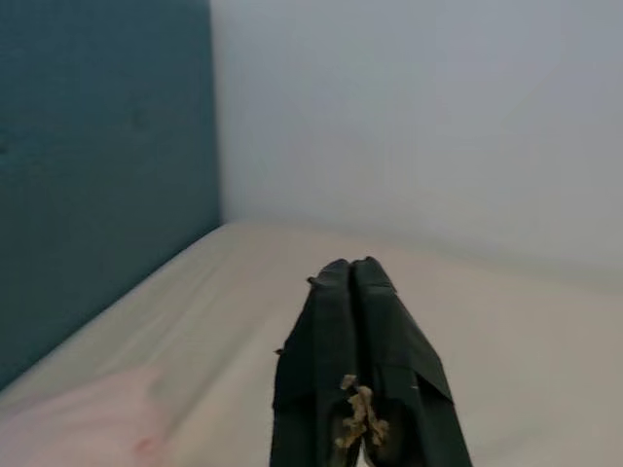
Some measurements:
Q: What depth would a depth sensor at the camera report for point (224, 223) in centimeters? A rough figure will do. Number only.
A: 91
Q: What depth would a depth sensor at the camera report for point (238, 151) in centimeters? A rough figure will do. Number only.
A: 84
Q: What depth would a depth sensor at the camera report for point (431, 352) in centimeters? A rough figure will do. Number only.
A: 7
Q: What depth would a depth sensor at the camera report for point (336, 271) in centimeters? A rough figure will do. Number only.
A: 9
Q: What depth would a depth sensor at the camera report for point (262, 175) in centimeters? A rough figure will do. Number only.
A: 85
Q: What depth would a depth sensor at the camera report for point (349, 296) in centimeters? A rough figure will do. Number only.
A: 9
